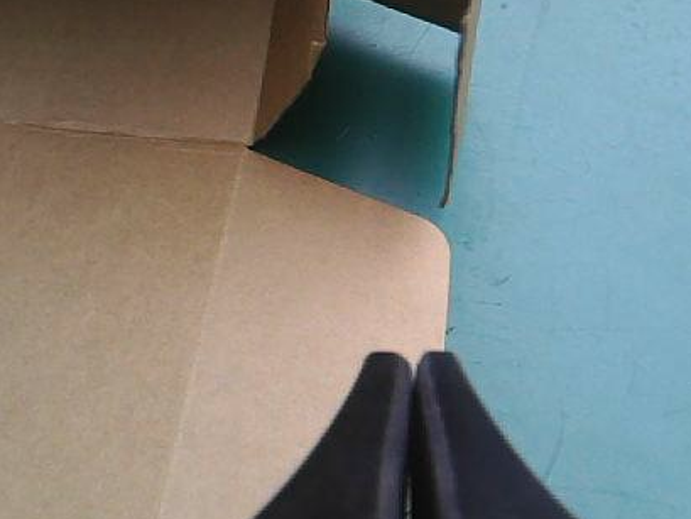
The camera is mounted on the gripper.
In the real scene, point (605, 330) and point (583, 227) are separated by 0.05 meters, point to point.
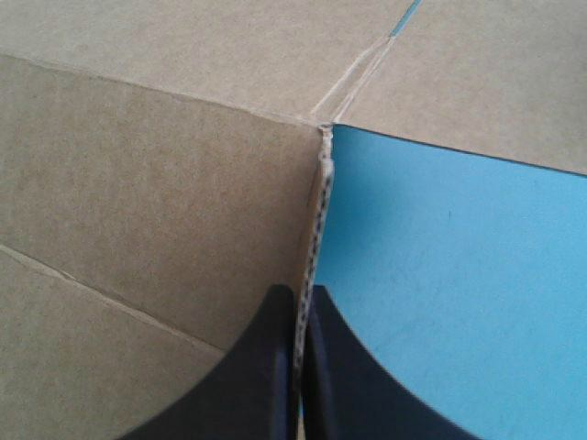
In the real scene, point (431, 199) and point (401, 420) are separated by 0.34 meters, point to point.
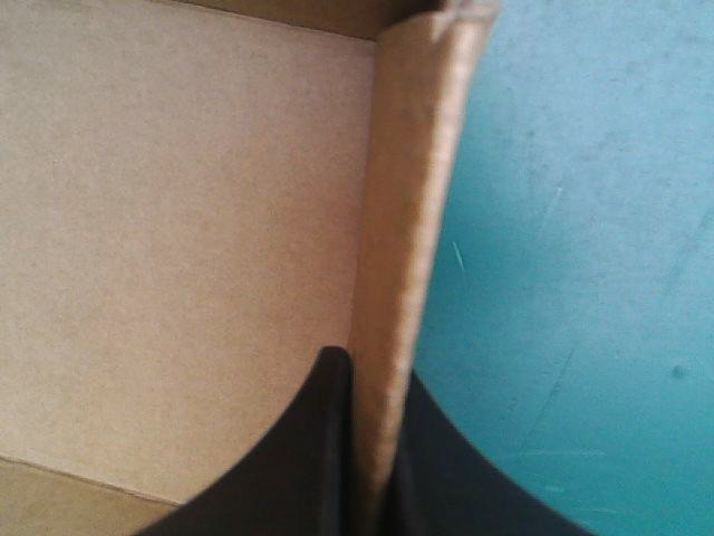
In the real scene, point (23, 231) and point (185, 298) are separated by 0.06 meters, point to point.
